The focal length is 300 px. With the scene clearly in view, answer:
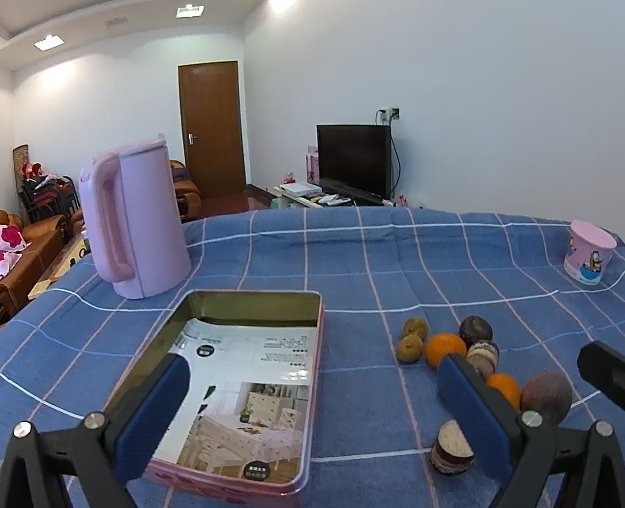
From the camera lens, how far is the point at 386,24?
1432 millimetres

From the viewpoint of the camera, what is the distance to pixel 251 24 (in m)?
3.191

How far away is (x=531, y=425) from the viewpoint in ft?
0.178

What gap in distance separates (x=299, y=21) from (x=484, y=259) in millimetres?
2855

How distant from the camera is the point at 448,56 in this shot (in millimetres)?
1173

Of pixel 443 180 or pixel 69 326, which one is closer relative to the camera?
pixel 69 326

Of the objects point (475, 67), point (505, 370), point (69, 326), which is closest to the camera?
point (505, 370)

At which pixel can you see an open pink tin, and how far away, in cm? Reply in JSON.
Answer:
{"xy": [301, 480], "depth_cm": 12.9}

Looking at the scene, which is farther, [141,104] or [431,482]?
[141,104]

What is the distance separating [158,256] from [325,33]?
2.420 meters

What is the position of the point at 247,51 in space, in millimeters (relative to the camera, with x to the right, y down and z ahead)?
(-907, -2877, 3484)

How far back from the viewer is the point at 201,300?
1.032 feet

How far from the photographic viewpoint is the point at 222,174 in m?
4.189

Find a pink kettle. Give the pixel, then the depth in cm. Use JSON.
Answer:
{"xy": [136, 222], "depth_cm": 35.0}

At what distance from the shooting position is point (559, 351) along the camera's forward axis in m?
0.235

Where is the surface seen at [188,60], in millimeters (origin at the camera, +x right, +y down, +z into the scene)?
(-1733, -2755, 3348)

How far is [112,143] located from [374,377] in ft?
14.265

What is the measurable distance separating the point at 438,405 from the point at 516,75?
1375mm

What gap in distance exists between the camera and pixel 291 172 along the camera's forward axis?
3.103 metres
